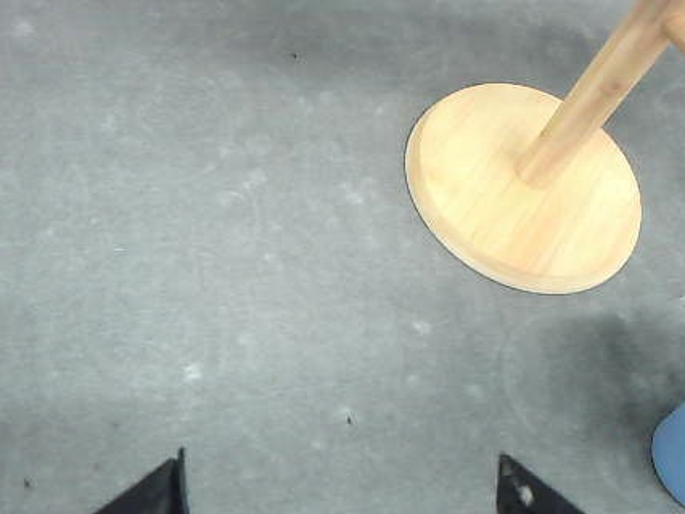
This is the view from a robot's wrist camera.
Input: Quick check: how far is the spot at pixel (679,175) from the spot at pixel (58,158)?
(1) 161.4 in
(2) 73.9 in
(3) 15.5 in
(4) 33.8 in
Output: 3
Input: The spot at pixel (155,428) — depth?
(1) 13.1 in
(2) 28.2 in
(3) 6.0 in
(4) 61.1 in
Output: 1
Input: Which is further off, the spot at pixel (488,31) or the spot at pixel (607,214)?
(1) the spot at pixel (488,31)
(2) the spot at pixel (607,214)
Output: 1
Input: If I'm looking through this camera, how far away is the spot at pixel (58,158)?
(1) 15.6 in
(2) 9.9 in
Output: 1
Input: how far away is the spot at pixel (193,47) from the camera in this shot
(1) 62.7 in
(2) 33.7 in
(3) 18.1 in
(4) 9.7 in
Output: 3
